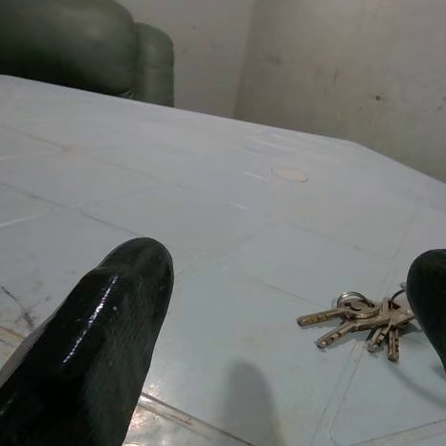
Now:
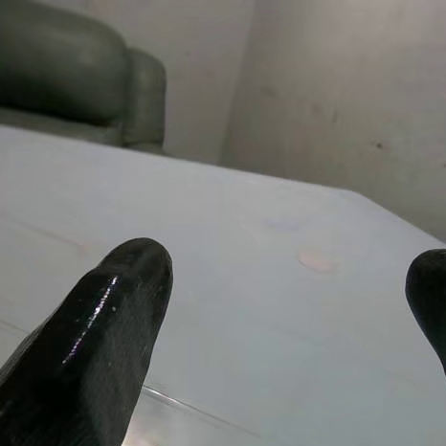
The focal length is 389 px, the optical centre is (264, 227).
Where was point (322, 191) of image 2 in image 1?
[318, 136]
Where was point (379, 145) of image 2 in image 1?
[377, 96]
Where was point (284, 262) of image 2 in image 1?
[268, 172]
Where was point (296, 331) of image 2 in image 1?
[268, 207]
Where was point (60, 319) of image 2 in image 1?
on the gripper
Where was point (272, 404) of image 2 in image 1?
[234, 238]
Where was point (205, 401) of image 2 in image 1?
[175, 230]
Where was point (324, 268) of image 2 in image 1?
[306, 178]
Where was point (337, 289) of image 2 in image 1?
[315, 190]
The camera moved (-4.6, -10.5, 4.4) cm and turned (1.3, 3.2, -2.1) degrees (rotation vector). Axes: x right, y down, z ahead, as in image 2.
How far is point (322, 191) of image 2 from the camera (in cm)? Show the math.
In image 1: (318, 136)
Lens distortion: small
With the camera's turn undone = (318, 136) rotated by (-1.3, -3.2, 2.1) degrees = (299, 147)
Parallax in y = 147 - 191 = -44 px
Pixels from centre = 147 - 227 = -80 px
Depth = (focal length * move down - pixels from centre * move ahead) / parallax = (389 * (-10.5) - (-80) * 4.4) / (-44) = (-4084.5 - (-352)) / (-44) = -3732.5 / (-44) = 84.8 cm
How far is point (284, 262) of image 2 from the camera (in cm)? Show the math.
In image 1: (268, 172)
Lens distortion: small
With the camera's turn undone = (268, 172) rotated by (-1.3, -3.2, 2.1) degrees = (248, 181)
Parallax in y = 181 - 262 = -81 px
Pixels from centre = 181 - 227 = -46 px
Depth = (focal length * move down - pixels from centre * move ahead) / parallax = (389 * (-10.5) - (-46) * 4.4) / (-81) = (-4084.5 - (-202.4)) / (-81) = -3882.1 / (-81) = 47.9 cm
